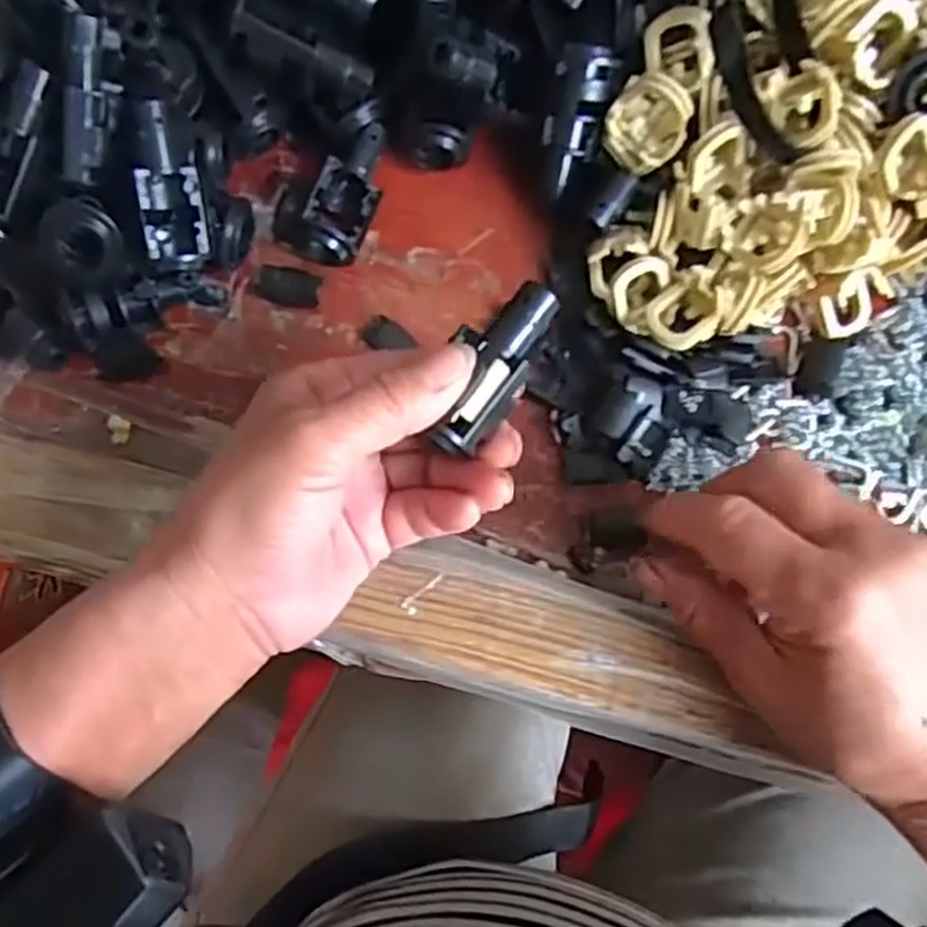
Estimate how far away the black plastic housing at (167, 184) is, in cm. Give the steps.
Endpoints: (153, 99), (183, 270)
True size ≈ 6.0 cm
Apparent size = √((183 − 153)² + (270 − 99)²) = 174 px
Focal length ≈ 790 px
Distance from the camera = focal length × true size / apparent size = 790 × 6.0 / 174 = 27.2 cm
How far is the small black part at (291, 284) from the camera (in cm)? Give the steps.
Endpoints: (252, 280), (319, 293)
True size ≈ 2.6 cm
Apparent size = √((319 − 252)² + (293 − 280)²) = 68 px
Distance from the camera = focal length × true size / apparent size = 790 × 2.6 / 68 = 30.2 cm
